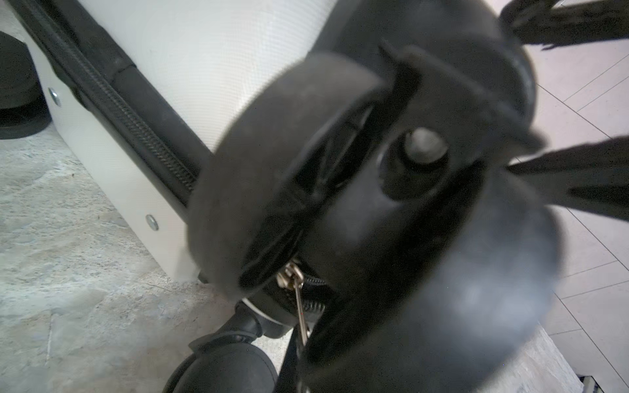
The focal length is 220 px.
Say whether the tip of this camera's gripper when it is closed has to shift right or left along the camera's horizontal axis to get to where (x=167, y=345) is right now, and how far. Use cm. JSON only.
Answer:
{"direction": "left", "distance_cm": 8.6}

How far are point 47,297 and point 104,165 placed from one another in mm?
78

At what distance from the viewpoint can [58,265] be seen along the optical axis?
135 mm

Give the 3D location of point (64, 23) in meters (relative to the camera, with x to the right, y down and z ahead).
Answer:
(-0.097, -0.070, 0.089)

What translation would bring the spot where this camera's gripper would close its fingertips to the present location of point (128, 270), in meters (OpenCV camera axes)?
(-0.120, -0.011, 0.057)

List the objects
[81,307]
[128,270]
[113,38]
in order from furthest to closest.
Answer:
[128,270] > [81,307] > [113,38]

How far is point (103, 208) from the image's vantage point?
0.540 ft

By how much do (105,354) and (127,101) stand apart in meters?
0.13

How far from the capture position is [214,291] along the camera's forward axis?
0.17 m

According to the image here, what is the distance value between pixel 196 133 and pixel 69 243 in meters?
0.13

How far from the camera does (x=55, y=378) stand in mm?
110

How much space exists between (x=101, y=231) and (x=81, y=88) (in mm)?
104

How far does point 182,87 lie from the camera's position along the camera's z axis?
0.09 meters

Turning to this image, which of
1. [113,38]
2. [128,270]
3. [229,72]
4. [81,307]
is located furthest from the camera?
[128,270]

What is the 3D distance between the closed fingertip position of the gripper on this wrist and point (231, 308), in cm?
9.7

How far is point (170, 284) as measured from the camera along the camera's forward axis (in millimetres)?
159

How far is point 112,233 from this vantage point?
158 mm

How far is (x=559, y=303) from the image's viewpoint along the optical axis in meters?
0.52

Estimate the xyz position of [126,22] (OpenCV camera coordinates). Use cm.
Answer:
(-6.9, -6.7, 8.5)

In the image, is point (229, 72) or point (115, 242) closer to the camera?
point (229, 72)

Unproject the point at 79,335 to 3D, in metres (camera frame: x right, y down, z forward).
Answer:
(-0.127, 0.066, 0.123)

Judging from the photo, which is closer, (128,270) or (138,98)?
(138,98)

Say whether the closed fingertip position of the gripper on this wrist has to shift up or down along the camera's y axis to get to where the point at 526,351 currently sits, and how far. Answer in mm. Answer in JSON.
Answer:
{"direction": "down", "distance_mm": 184}

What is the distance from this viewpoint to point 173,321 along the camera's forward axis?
14.8 cm

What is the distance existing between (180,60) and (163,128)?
25mm

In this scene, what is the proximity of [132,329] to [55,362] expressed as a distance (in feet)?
0.11
